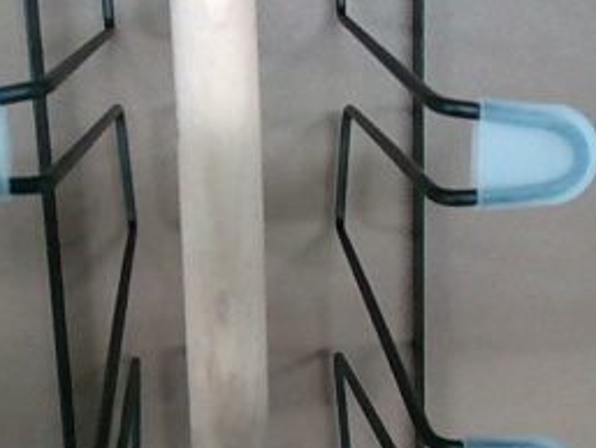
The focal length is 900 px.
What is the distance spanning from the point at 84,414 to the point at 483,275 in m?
0.16

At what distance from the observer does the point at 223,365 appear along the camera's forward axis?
155mm

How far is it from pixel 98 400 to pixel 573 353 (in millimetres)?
180

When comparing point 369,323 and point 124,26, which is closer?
point 124,26

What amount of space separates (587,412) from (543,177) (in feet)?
0.67

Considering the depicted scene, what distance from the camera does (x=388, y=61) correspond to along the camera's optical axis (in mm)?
299

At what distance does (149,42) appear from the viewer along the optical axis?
0.31 m

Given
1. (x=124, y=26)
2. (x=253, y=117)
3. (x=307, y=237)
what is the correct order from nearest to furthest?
1. (x=253, y=117)
2. (x=124, y=26)
3. (x=307, y=237)

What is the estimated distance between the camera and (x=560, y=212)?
1.083 ft

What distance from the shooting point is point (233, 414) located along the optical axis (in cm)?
15.7

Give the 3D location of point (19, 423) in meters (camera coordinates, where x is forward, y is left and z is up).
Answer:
(0.337, 0.104, -0.074)

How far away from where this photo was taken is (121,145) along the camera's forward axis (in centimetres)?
31.3

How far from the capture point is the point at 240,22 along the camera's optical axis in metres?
0.15

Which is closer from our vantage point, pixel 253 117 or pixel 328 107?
pixel 253 117

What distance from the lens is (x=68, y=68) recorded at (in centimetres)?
29.4

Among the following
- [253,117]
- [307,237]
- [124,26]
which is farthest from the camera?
[307,237]

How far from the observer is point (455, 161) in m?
0.32

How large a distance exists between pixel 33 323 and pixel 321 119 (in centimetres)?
12.8

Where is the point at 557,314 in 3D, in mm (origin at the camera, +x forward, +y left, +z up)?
(339, -98, -34)

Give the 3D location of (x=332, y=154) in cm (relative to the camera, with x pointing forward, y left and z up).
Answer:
(32.0, -1.2, 2.5)

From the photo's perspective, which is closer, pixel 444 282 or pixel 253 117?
pixel 253 117

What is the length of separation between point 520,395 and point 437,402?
32 mm
